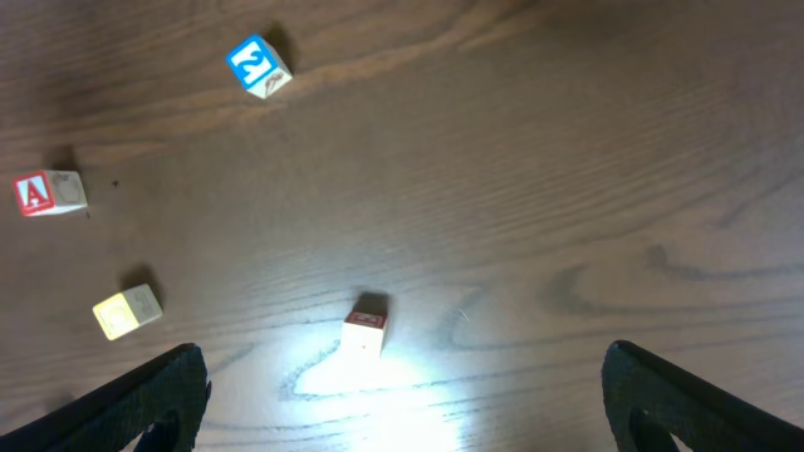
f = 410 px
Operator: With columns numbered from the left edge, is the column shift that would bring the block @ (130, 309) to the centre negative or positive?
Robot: positive
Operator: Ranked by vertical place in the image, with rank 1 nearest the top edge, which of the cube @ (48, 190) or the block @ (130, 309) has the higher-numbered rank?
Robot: the block
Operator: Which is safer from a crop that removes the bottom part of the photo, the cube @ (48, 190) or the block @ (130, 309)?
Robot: the cube
